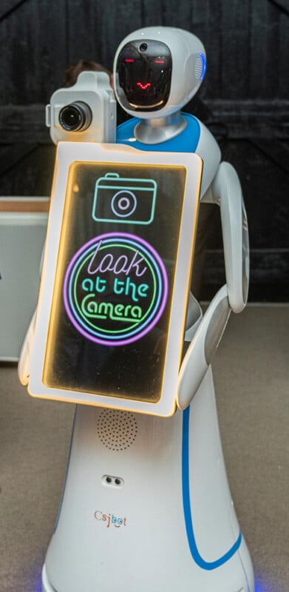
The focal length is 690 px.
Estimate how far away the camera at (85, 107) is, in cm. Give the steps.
Endpoints: (83, 71), (83, 142)
True span ≈ 13.6 cm
Apparent span = 142 − 71 = 71 px
Depth = focal length × true span / apparent span = 690 × 13.6 / 71 = 132.2 cm
